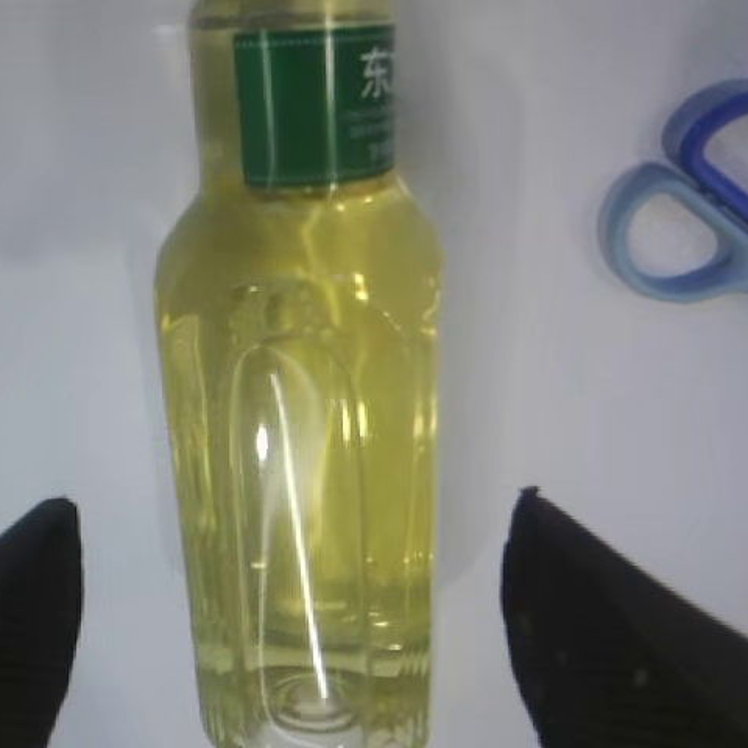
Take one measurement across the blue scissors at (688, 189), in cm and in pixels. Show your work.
Physical size ~ 4.6 cm
Edge pixels: (688, 102), (688, 301)
Size in pixels = 301 - 102 = 199 px
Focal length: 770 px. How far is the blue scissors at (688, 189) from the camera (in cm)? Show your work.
Distance = focal length * physical size / size in pixels = 770 * 4.6 / 199 = 17.8 cm
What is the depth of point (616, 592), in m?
0.089
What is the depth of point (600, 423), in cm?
20.4
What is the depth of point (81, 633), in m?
0.264
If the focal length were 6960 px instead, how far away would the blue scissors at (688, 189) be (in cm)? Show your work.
Distance = focal length * physical size / size in pixels = 6960 * 4.6 / 199 = 160.9 cm
